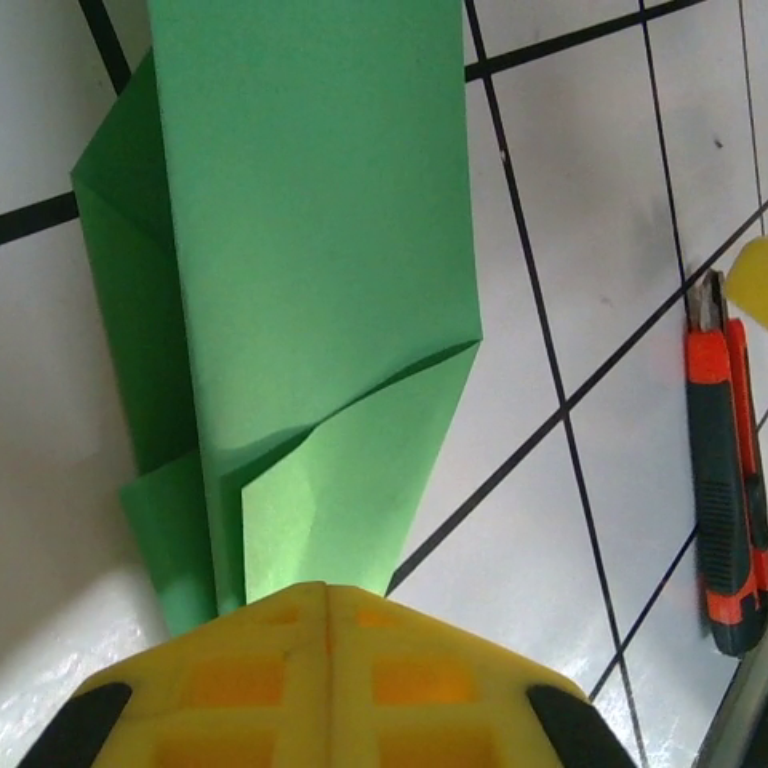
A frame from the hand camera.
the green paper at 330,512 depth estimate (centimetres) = 12.4
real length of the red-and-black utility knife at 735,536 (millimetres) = 163
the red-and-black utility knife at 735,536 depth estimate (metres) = 0.256
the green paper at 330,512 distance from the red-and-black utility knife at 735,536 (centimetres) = 21.8
